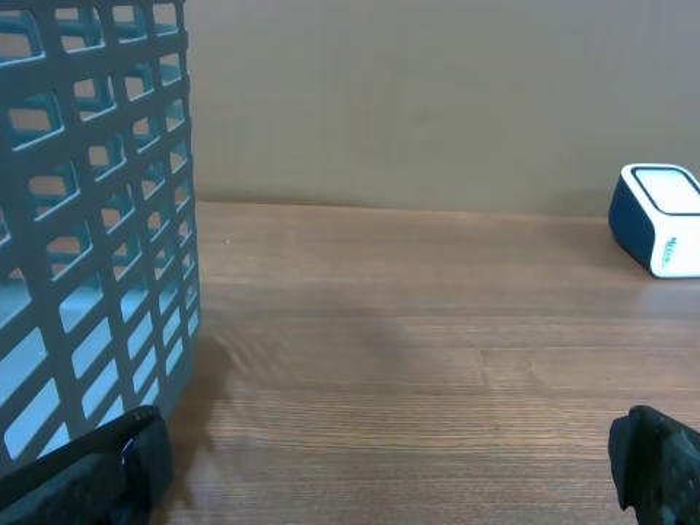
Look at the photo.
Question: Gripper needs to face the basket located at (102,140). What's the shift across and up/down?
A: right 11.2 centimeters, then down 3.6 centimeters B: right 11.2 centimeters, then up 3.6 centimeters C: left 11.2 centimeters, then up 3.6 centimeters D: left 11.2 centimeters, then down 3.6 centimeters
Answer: C

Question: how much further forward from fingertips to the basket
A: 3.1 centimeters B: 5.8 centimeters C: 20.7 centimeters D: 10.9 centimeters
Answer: D

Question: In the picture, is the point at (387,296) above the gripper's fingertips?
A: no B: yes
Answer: B

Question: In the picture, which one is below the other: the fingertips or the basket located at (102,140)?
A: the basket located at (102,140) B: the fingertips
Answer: B

